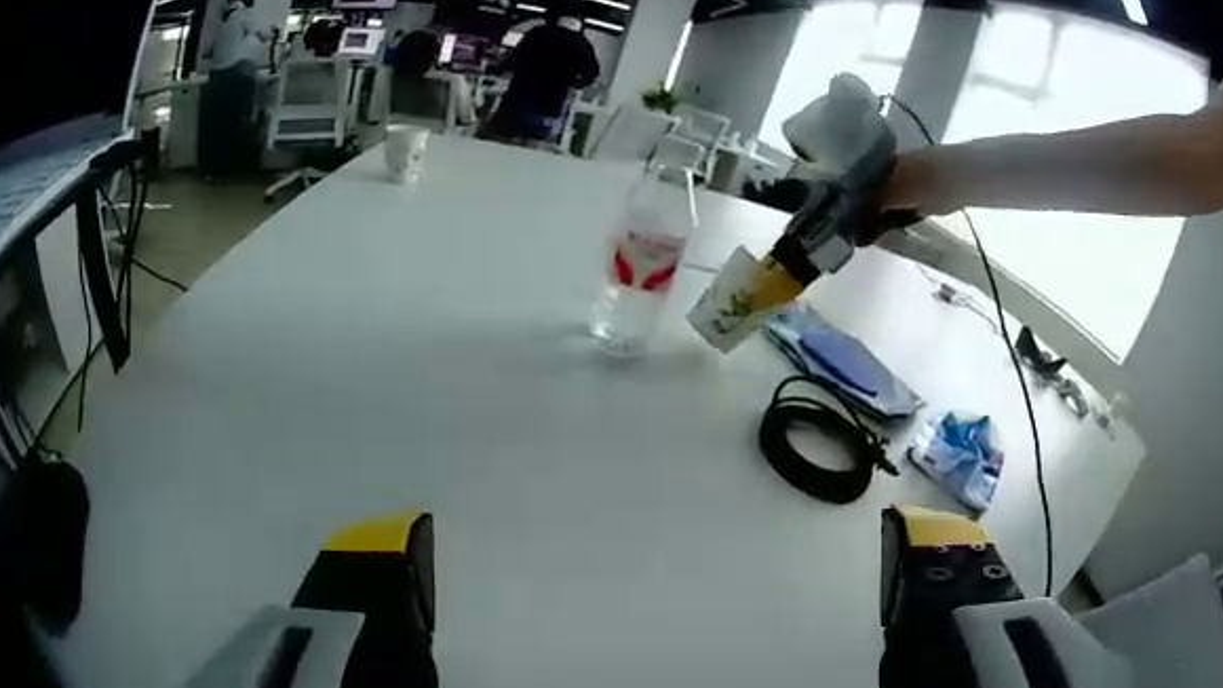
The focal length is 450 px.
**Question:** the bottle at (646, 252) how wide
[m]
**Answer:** 0.050

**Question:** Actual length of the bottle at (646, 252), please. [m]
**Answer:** 0.155

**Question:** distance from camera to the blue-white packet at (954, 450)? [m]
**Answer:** 0.326

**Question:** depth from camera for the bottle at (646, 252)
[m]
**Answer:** 0.318

